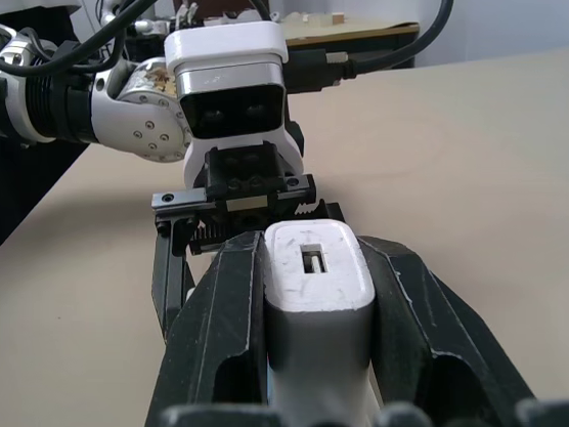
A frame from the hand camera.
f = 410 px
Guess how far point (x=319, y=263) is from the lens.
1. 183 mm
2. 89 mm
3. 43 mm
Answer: 2
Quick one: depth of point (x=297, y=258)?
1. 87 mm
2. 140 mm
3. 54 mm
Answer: 1
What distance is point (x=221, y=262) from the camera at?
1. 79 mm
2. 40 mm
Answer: 1
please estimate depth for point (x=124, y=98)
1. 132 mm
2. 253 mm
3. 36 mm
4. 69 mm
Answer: 2
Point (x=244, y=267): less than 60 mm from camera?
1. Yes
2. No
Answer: 2
